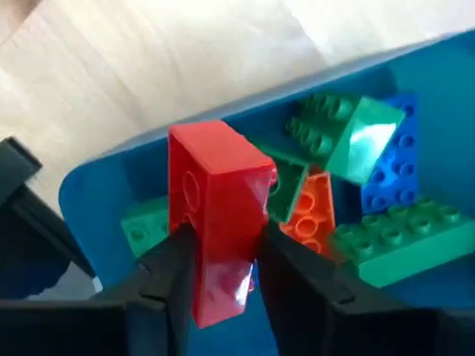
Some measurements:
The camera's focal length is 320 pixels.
(1) If the image were mistakenly rotated 180 degrees, which side of centre would the blue tray at (457, 72) land on, left or right?
Solution: left
(2) Suppose the robot wants the green block at (407, 240) dead centre in its view. Should it rotate the camera right or left?
Solution: right
(3) If you scanned the image starting at its right edge, which would you reach last, the red block at (222, 173) or the green block at (407, 240)?
Solution: the red block
(4) Which side of the blue tray at (457, 72) would you tap to send it away from the middle of the picture, right or left?
Solution: left
